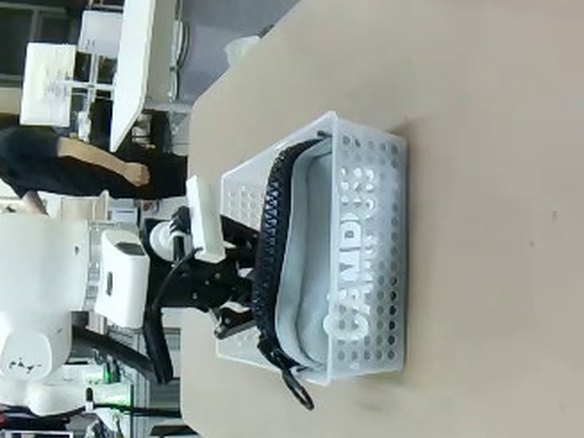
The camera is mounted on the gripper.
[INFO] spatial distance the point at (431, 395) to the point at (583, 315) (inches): 8.1
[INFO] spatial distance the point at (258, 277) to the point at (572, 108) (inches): 11.3
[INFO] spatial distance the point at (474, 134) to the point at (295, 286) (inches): 7.4
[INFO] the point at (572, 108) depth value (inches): 14.6
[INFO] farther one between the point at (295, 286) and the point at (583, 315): point at (295, 286)
